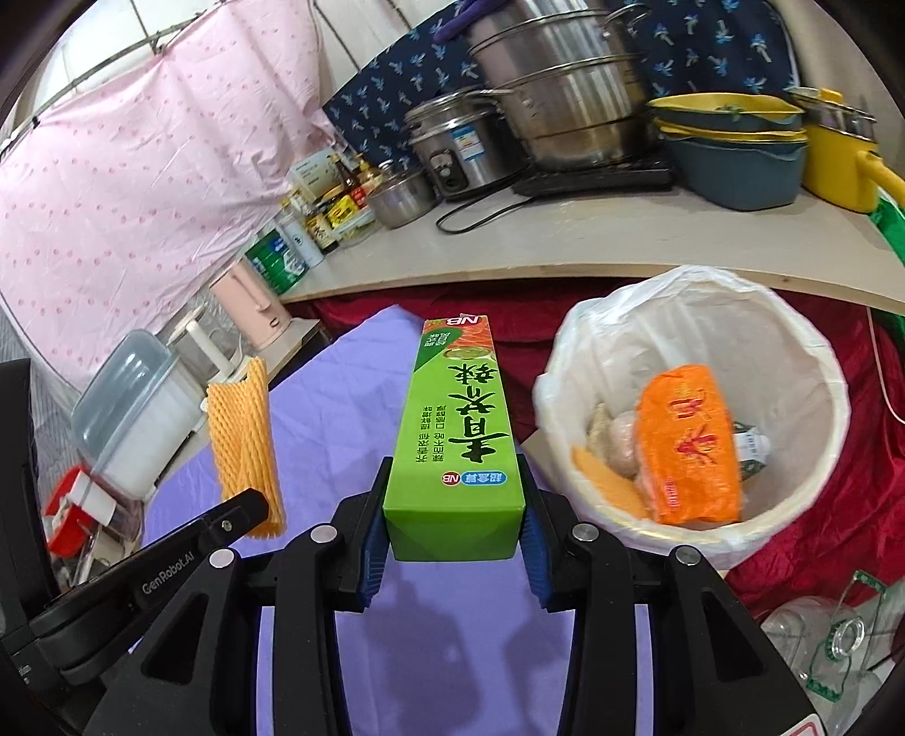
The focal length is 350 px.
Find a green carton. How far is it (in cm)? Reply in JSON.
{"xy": [453, 501], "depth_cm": 9.3}
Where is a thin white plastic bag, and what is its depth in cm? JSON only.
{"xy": [673, 310], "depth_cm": 29.0}
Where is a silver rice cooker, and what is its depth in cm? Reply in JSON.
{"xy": [463, 141], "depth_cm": 62.3}
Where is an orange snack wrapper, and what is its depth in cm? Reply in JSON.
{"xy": [689, 476], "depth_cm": 21.0}
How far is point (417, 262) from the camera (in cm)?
57.8
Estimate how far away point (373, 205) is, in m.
0.814
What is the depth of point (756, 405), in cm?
26.3
